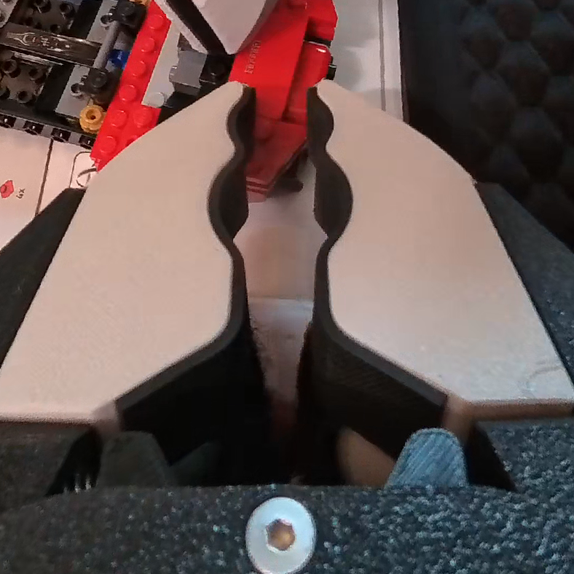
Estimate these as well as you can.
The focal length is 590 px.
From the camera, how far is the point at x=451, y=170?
9.6 cm
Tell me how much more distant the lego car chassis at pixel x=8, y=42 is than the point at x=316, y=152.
4.6 cm
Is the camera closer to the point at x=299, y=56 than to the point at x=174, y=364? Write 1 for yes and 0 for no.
0
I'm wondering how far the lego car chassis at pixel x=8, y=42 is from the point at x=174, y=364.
13.7 cm
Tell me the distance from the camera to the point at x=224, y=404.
8.1 cm
